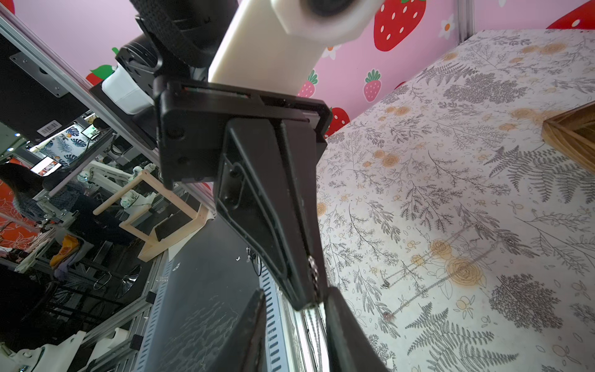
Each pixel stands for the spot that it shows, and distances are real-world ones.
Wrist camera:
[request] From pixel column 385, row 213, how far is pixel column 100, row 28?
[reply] 30.4in
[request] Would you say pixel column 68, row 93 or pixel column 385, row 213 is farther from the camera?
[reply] Pixel column 68, row 93
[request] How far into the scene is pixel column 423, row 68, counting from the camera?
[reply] 28.4in
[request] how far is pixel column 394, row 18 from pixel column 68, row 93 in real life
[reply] 39.6in
